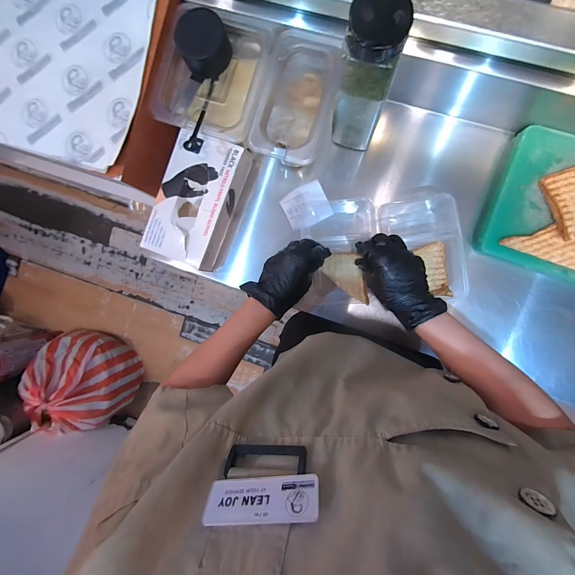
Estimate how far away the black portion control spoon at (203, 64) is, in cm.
40.7
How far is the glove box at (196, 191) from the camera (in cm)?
48.2
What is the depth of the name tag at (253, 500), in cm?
18.2
